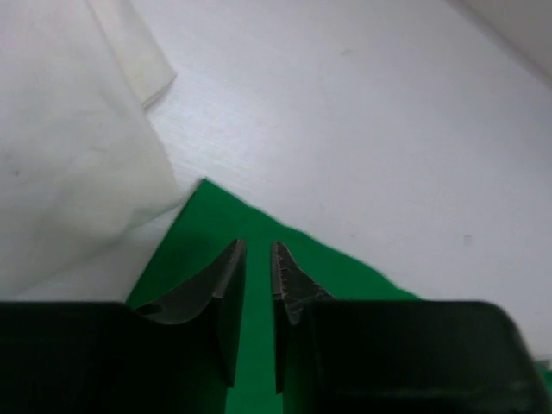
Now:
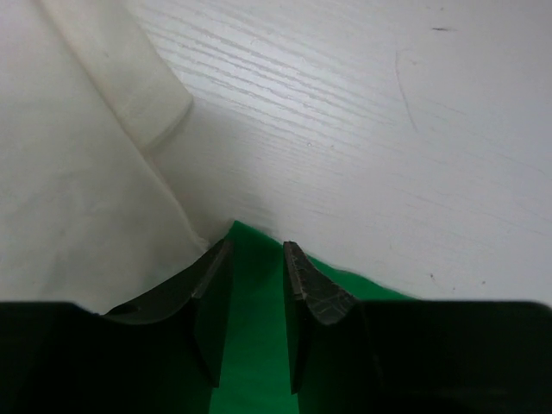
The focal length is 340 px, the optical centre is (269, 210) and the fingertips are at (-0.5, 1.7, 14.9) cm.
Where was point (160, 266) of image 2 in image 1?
[147, 204]
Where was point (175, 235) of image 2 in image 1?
[159, 181]
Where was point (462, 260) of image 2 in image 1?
[374, 223]
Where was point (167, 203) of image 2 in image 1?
[156, 150]
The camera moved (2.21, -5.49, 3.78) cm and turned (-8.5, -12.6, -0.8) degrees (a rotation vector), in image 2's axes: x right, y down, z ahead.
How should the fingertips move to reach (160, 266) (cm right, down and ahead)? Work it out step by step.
Match in image 1: (147, 204)
Lens distortion: small
With the camera's turn undone = (147, 204) rotated by (8.5, 12.6, 0.8) degrees = (226, 153)
Parallax in y = 153 − 266 = -113 px
Pixels from centre = 153 − 210 = -57 px
Depth = (focal length × move down − pixels from centre × move ahead) ÷ parallax = (340 × (-5.49) − (-57) × 3.78) ÷ (-113) = (-1866.6 − (-215.46)) ÷ (-113) = -1651.14 ÷ (-113) = 14.6 cm
Right of the camera = (x − centre x) × depth ÷ focal length = (160 − 269) × 14.6 ÷ 340 = -4.7 cm
Down from the camera = (y − centre y) × depth ÷ focal length = (266 − 210) × 14.6 ÷ 340 = 2.4 cm
From the fingertips = (right, down, depth) − fingertips = (-4.7, 2.4, 14.6) − (-0.5, 1.7, 14.9) = (-4.2, 0.7, -0.3) cm
If I closed now, would that point be between the fingertips? maybe
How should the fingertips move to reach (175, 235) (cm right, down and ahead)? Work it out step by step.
Match in image 1: (159, 181)
Lens distortion: small
With the camera's turn undone = (159, 181) rotated by (8.5, 12.6, 0.8) degrees = (237, 130)
Parallax in y = 130 − 235 = -105 px
Pixels from centre = 130 − 210 = -80 px
Depth = (focal length × move down − pixels from centre × move ahead) ÷ parallax = (340 × (-5.49) − (-80) × 3.78) ÷ (-105) = (-1866.6 − (-302.4)) ÷ (-105) = -1564.2 ÷ (-105) = 14.9 cm
Right of the camera = (x − centre x) × depth ÷ focal length = (175 − 269) × 14.9 ÷ 340 = -4.1 cm
Down from the camera = (y − centre y) × depth ÷ focal length = (235 − 210) × 14.9 ÷ 340 = 1.1 cm
From the fingertips = (right, down, depth) − fingertips = (-4.1, 1.1, 14.9) − (-0.5, 1.7, 14.9) = (-3.6, -0.6, 0.0) cm
If I closed now, would that point be between the fingertips? maybe
